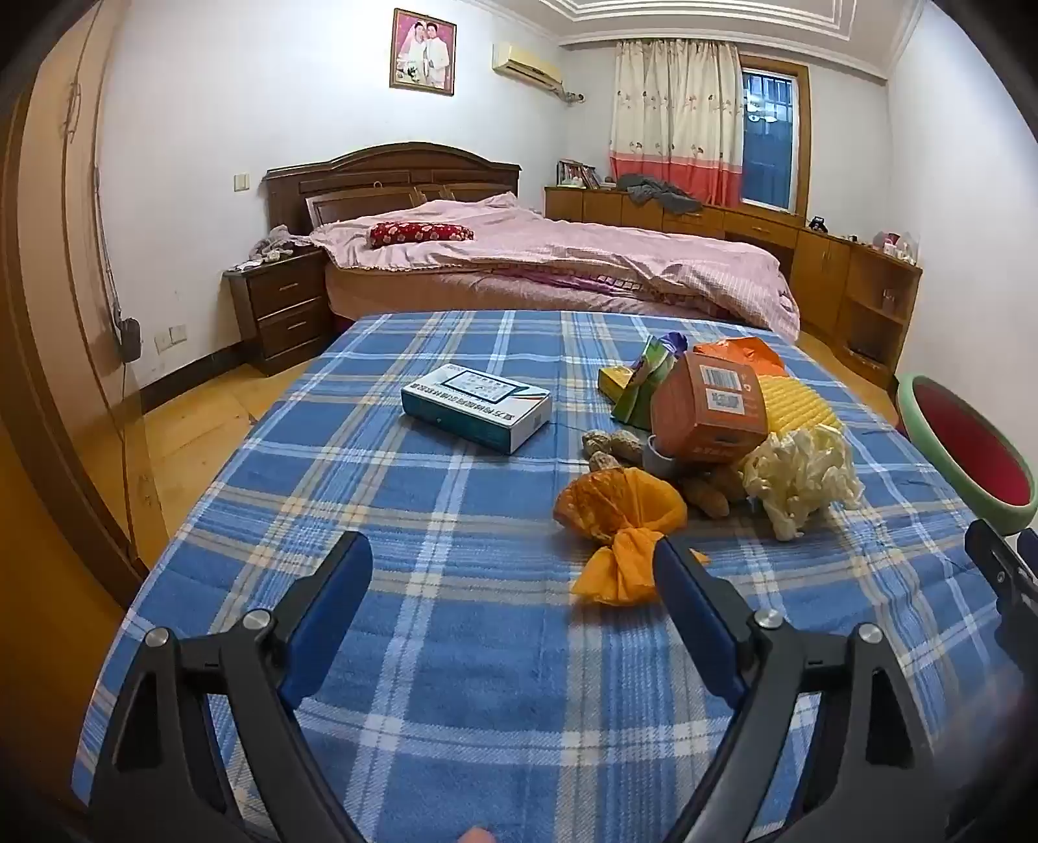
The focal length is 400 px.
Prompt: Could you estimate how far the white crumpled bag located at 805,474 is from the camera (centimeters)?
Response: I'd say 15.9 cm.

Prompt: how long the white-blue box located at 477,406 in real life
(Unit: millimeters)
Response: Around 96 mm, longest side.

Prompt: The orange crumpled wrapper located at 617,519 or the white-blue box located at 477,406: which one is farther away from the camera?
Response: I'd go with the white-blue box.

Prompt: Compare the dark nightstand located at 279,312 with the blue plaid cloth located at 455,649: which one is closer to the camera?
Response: The blue plaid cloth is in front.

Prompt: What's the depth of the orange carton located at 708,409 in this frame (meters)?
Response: It's about 0.167 m away.

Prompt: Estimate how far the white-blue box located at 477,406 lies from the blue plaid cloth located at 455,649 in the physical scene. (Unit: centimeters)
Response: Just about 14.4 cm.

